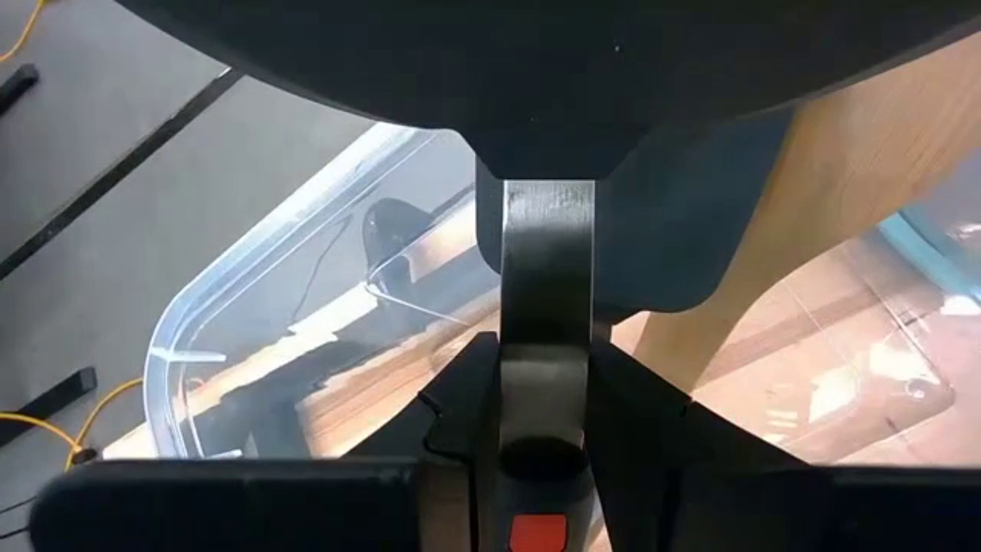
Query: Can you tell how far the wooden spatula at pixel [880, 137] is from the camera?
(1) 4.7 cm (2) 10.4 cm (3) 3.2 cm (4) 7.0 cm
Result: 2
Query: Next: overall length of the grey metal shaft at pixel [546, 262].
(1) 8.3 cm (2) 4.5 cm (3) 2.5 cm
Result: 2
Query: Estimate depth: the grey metal shaft at pixel [546, 262].
(1) 4.0 cm (2) 8.6 cm (3) 1.9 cm (4) 18.2 cm
Result: 2
Query: The grey metal shaft at pixel [546, 262] — how wide is it in reality?
(1) 6.2 cm (2) 1.6 cm (3) 3.1 cm
Result: 2
